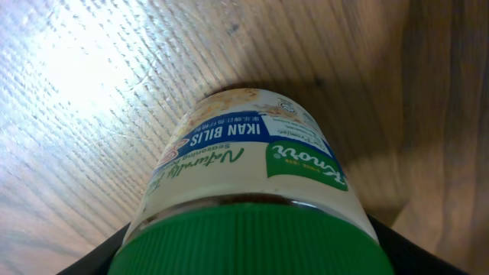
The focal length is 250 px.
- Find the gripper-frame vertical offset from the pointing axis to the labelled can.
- I'd say 1.4 inches up.
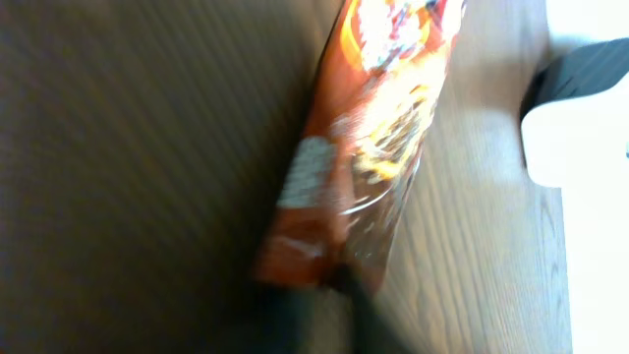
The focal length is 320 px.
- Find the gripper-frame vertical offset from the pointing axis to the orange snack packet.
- I'd say 2.3 inches up.
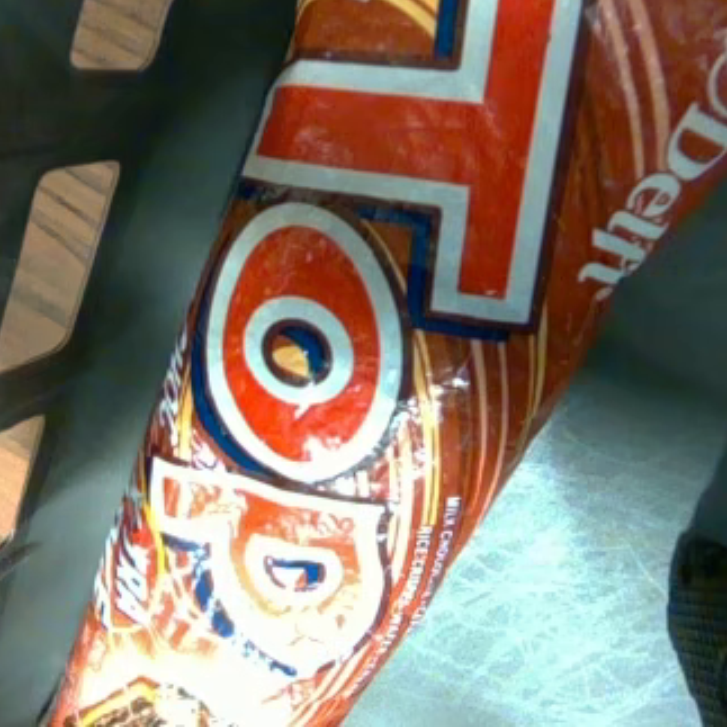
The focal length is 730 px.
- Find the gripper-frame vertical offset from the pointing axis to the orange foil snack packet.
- I'd say 2.5 inches up.
